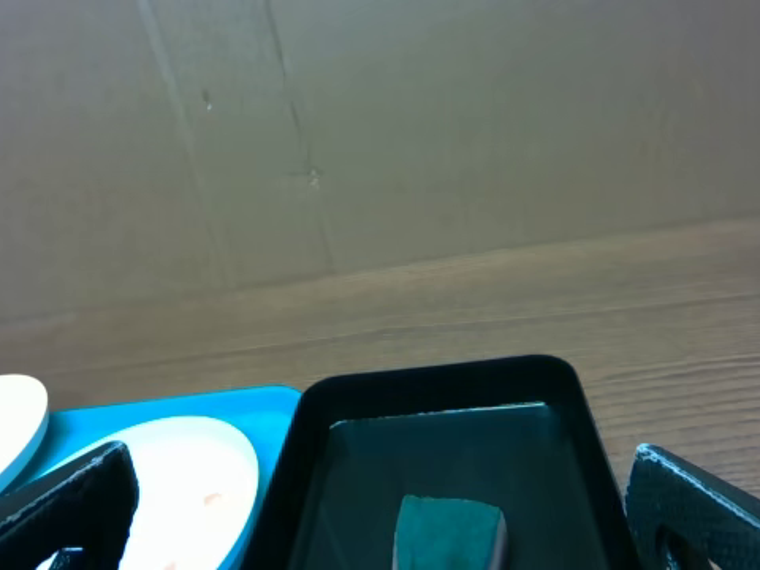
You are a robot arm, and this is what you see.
- Sideways and up-down adjustment to point the claw at the green sponge at column 452, row 529, in m? Reply in plain English.
- 0.036 metres to the right and 0.148 metres down in the end effector's frame.
- What forward distance along the gripper's axis separates the fingertips from the green sponge at column 452, row 529, in m? Tell me briefly.
- About 0.111 metres along the axis.
